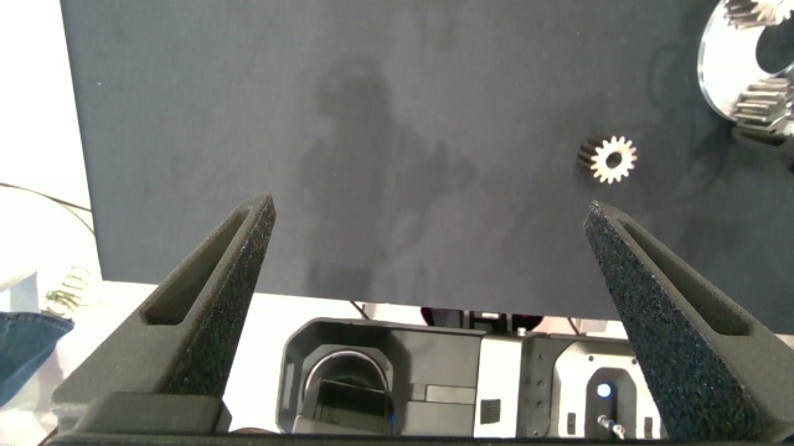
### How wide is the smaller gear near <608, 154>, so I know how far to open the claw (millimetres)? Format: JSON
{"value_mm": 45}

